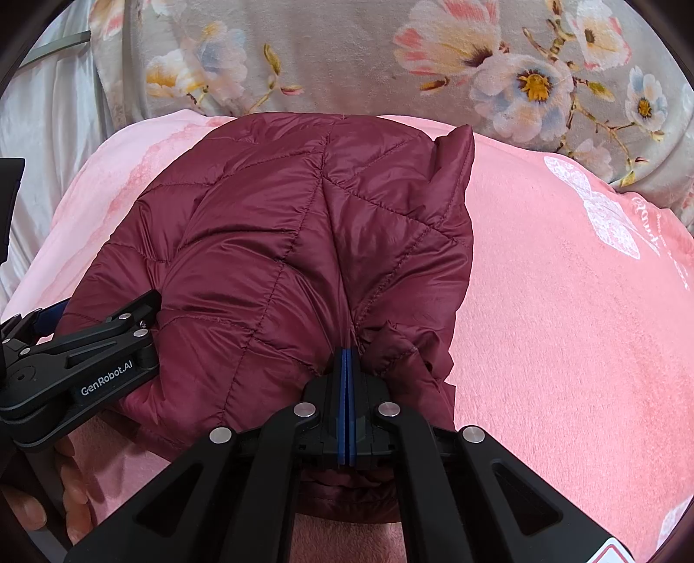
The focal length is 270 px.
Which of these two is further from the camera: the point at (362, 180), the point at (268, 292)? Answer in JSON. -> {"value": "point at (362, 180)"}
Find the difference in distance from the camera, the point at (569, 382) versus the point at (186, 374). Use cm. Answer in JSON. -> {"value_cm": 3.0}
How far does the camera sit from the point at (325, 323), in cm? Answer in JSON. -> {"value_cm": 11.7}
